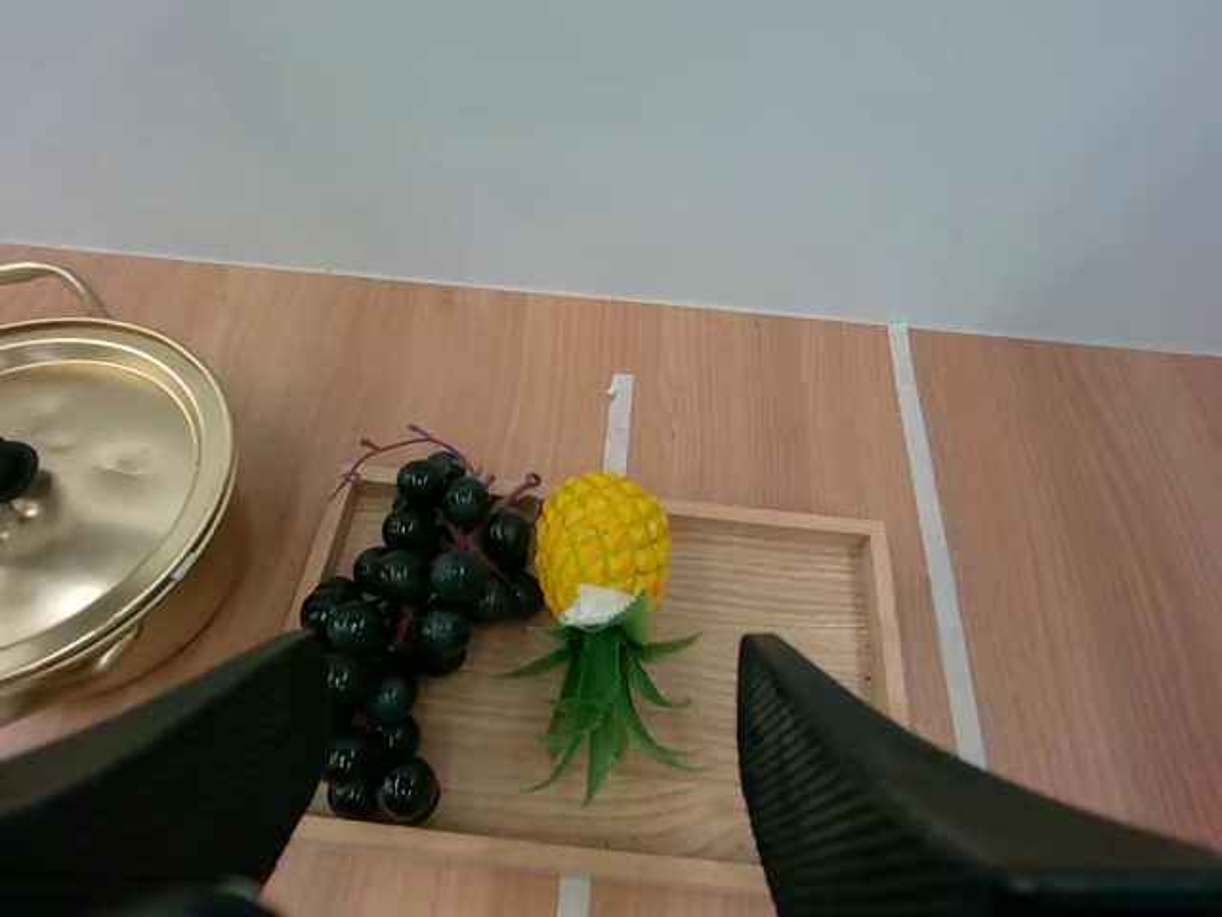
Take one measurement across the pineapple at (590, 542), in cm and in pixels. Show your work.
Physical size ≈ 5.6 cm
Edge pixels: (535, 547), (670, 536)
Size in the image = √((670 − 535)² + (547 − 536)²) = 135 px
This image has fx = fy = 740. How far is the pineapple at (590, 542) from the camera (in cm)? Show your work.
Depth = focal length × physical size / size in the image = 740 × 5.6 / 135 = 30.7 cm
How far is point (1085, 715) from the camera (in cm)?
32.9
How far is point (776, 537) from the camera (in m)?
0.359
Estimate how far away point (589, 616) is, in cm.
28.0
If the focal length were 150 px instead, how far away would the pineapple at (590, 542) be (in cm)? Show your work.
Depth = focal length × physical size / size in the image = 150 × 5.6 / 135 = 6.2 cm
